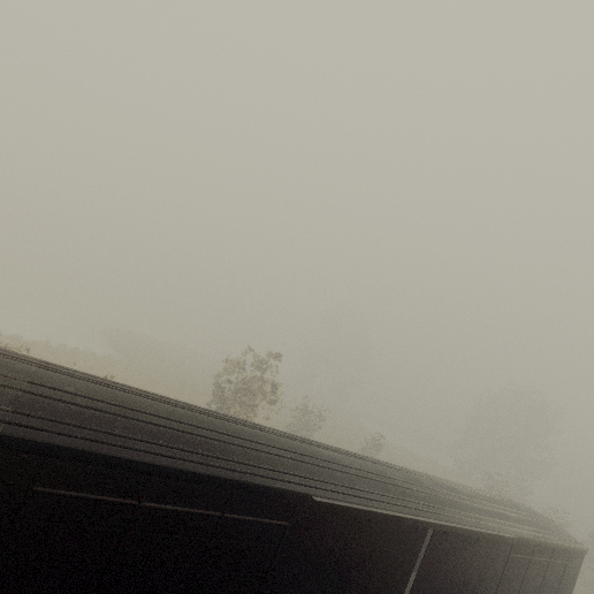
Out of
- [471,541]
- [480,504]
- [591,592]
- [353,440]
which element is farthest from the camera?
[353,440]

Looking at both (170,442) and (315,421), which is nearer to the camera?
(170,442)

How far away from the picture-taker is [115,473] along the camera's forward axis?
5.14 metres

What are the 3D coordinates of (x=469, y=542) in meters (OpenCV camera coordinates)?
(4.45, 6.34, 9.08)

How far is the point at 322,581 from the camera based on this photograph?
23.0 feet

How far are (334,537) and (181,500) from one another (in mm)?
3289

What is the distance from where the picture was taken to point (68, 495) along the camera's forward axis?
4.87 metres

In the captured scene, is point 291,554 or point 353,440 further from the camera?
point 353,440

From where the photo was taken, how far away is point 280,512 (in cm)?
642

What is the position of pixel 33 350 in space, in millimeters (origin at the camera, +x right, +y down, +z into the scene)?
(-17156, 3596, 25185)

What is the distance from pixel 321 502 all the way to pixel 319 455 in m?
1.90

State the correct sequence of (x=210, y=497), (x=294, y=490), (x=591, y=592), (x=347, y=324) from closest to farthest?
(x=210, y=497) < (x=294, y=490) < (x=591, y=592) < (x=347, y=324)

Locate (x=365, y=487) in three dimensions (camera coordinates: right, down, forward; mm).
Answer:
(1548, 4260, 8027)

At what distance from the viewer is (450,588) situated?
892cm

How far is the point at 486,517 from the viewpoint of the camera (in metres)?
10.1

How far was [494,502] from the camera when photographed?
12.1 m

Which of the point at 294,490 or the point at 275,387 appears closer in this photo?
the point at 294,490

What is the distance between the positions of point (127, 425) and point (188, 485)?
132cm

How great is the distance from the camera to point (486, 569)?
9.63m
